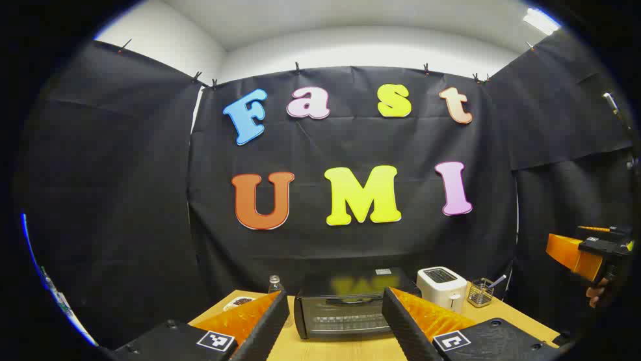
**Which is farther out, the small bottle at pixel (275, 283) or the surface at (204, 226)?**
the surface at (204, 226)

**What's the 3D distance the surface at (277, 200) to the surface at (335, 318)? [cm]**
Best guess: 62.8 cm.

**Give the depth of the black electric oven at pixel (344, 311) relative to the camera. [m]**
It's 0.414 m away.

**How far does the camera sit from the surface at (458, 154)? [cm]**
Its depth is about 83.4 cm.

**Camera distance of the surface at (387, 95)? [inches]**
It's about 39.1 in away.

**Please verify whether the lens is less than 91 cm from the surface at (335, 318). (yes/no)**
Yes.

